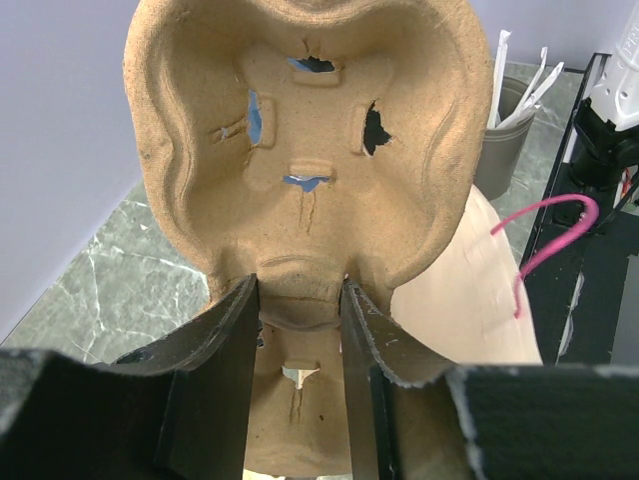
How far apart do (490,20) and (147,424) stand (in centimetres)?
90.8

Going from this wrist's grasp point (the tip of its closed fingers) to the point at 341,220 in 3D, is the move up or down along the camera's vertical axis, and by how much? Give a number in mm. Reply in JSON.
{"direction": "up", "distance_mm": 26}

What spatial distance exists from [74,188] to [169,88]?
27.18 inches

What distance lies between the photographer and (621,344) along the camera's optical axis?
480 mm

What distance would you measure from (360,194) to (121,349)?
1.929 ft

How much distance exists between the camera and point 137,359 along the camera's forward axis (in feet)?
0.24

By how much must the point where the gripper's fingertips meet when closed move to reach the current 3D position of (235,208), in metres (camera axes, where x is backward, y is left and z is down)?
(-0.004, 0.027, -0.031)

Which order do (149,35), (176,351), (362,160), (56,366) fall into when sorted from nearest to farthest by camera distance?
(56,366) → (176,351) → (149,35) → (362,160)

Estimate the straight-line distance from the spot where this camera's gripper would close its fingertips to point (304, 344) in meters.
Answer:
0.06

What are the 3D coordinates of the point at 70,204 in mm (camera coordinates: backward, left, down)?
(-690, 441, -68)

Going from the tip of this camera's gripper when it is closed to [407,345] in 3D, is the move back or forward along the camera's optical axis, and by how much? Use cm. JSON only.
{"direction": "back", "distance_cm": 6.3}

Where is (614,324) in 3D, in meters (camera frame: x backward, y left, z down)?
(-0.492, -0.377, 0.104)

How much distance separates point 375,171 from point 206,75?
0.07 metres

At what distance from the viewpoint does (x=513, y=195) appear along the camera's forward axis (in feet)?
2.01

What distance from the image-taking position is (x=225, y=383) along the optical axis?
88mm

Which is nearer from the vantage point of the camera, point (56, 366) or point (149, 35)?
point (56, 366)

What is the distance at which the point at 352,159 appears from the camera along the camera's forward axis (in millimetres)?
155

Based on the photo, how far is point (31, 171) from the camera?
0.61 m

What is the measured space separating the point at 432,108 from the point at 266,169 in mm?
71

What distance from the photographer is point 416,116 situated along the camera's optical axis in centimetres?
12.4

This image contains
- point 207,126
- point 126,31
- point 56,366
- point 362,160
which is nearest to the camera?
point 56,366

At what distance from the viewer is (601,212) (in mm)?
564

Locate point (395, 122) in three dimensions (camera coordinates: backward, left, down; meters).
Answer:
(-0.134, -0.027, -0.041)

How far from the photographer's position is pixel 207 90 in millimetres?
129

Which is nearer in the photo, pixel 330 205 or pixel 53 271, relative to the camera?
pixel 330 205

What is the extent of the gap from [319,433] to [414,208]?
12.5 centimetres

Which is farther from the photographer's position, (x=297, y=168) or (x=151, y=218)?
(x=151, y=218)
